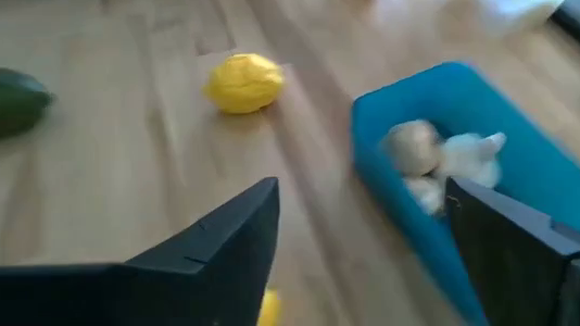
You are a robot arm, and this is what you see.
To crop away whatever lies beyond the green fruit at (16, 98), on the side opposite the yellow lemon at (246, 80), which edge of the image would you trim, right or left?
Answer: Left.
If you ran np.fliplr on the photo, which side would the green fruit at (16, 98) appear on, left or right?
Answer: Right.
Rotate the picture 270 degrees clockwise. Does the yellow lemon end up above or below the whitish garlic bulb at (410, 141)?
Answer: Below.
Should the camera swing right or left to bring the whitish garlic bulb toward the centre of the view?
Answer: Right.
